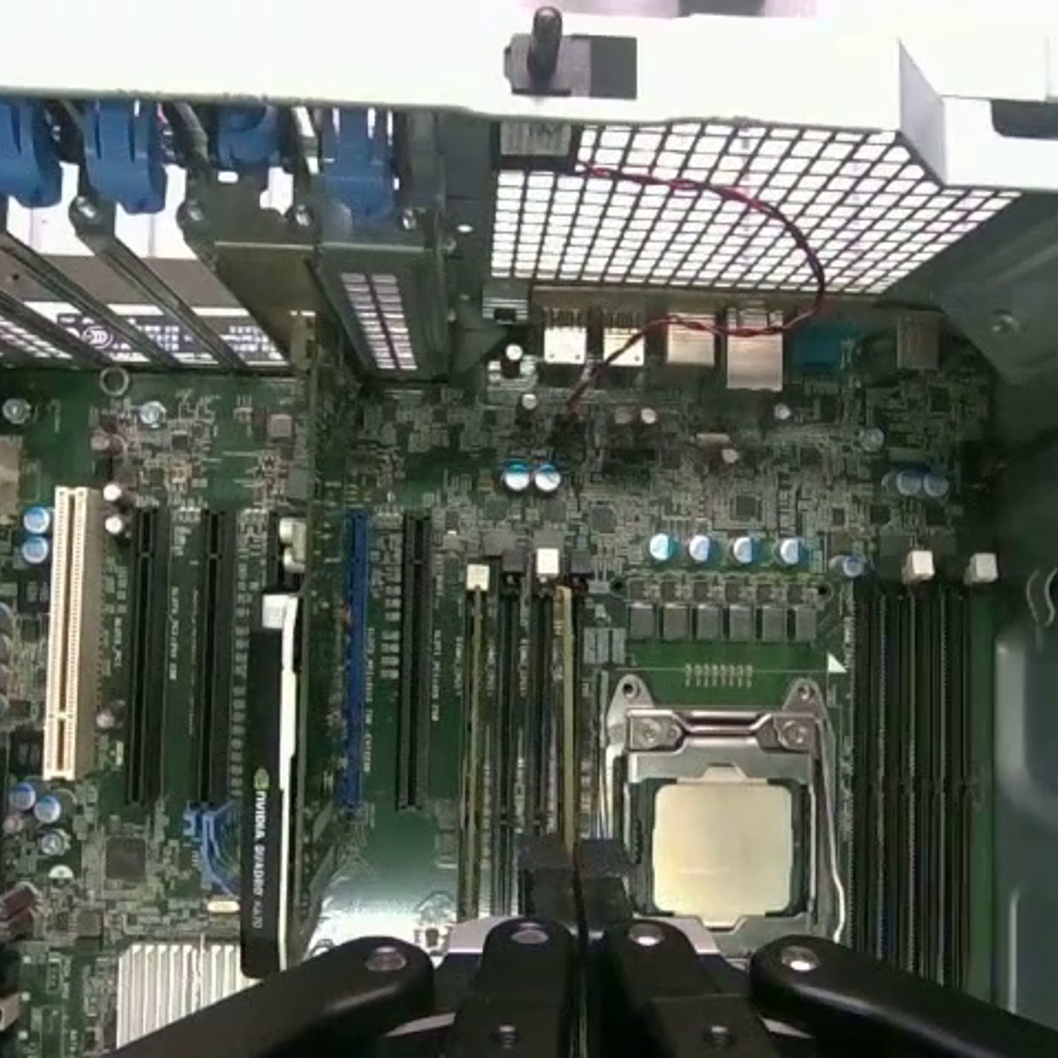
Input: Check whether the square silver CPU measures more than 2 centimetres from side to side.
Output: Yes
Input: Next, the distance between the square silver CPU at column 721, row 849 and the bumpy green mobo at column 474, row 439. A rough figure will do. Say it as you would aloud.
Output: Fifteen centimetres
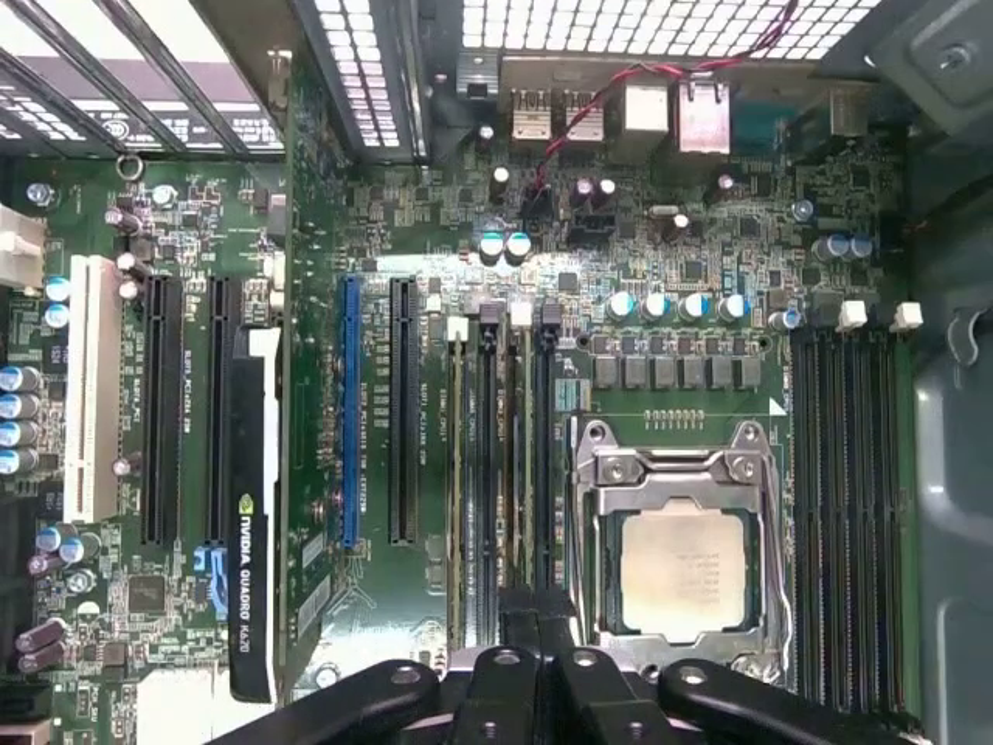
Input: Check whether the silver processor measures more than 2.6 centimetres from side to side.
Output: Yes
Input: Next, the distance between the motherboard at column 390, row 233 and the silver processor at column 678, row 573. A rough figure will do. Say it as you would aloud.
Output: Fifteen centimetres
